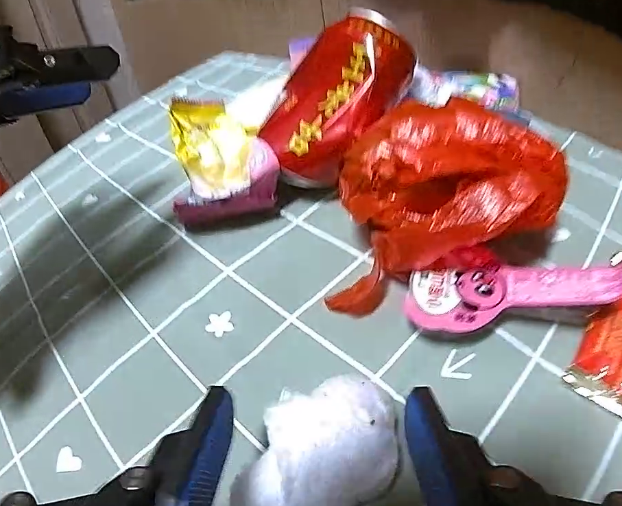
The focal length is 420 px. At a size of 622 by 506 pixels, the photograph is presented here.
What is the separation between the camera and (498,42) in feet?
0.89

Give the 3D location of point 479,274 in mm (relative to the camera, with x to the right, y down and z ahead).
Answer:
(69, 8, 163)

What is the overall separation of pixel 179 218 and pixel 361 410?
6.51 inches

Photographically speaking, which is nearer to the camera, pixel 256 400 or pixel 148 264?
pixel 256 400

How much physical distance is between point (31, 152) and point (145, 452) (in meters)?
0.75

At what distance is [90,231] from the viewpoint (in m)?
0.26

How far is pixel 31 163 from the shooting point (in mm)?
669

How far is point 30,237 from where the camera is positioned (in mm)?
279

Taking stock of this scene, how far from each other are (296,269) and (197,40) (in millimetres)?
474

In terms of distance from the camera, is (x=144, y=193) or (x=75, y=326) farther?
(x=144, y=193)

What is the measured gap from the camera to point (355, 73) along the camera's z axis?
212mm

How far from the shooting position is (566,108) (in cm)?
26.1

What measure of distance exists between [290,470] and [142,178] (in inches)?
10.31

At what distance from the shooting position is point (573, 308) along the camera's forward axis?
0.14 meters

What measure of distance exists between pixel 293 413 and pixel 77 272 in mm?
192

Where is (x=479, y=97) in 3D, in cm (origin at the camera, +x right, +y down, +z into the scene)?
(11.3, -10.8, 25.8)

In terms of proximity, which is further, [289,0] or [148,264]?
[289,0]

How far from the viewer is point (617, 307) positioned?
0.482ft

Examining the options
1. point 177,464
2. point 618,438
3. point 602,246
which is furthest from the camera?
point 602,246

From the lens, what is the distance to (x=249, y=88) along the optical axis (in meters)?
0.39

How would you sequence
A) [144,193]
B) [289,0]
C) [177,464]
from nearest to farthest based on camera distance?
[177,464] → [144,193] → [289,0]

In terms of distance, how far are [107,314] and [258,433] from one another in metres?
0.11

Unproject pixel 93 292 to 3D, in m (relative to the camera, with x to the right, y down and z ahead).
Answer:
(-0.126, 0.021, 0.220)
